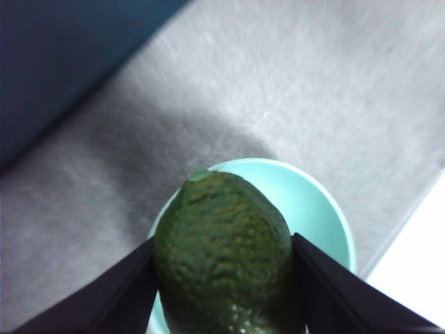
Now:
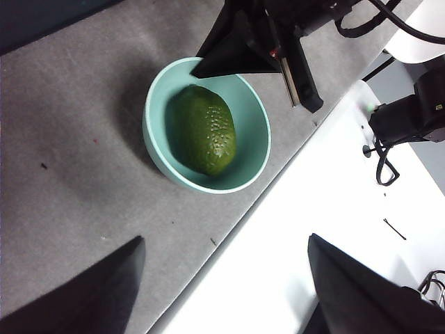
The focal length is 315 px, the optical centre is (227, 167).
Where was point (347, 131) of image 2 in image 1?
out of view
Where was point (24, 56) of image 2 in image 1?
[13, 183]
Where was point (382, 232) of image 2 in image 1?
out of view
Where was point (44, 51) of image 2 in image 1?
[35, 169]
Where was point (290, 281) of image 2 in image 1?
out of view
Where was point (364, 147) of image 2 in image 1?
out of view
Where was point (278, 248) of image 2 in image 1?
out of view
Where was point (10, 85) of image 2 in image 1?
[2, 226]
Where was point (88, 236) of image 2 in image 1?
out of view
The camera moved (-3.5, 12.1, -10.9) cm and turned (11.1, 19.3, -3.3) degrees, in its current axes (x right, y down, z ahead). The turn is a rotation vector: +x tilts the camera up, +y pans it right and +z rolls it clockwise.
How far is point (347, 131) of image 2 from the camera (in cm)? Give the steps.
Same point in image 1: out of view, so can't triangulate
Depth by eye ~ 45.7 cm
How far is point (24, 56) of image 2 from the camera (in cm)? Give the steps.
Same point in image 1: (13, 183)
Lens distortion: small
With the camera's turn undone = (13, 183) rotated by (-11.1, -19.3, 3.3) degrees = (-214, 243)
Disparity in x = -214 - 24 = -238 px
Pixels from centre = -214 - 227 = -441 px
Depth = (focal length * move right - pixels from centre * move ahead) / disparity = (315 * (-3.5) - (-441) * (-10.9)) / (-238) = (-1102.5 - 4806.9) / (-238) = -5909.4 / (-238) = 24.8 cm
